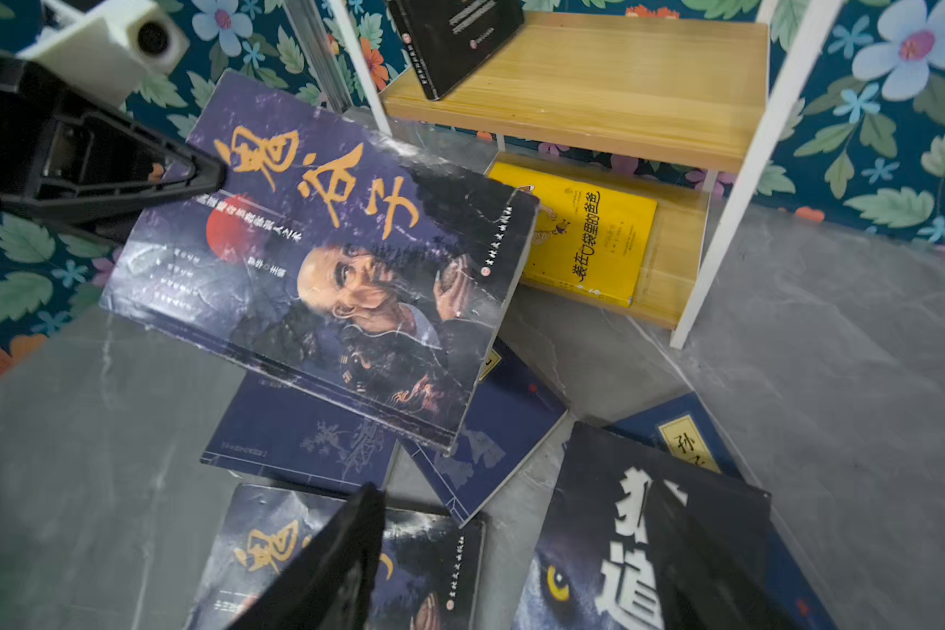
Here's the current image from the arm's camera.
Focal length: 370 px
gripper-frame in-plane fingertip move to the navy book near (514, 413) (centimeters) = right by 1, down by 16
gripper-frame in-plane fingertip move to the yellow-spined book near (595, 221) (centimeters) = right by 10, down by 4
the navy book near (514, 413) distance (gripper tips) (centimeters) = 26
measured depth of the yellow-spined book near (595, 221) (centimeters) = 42
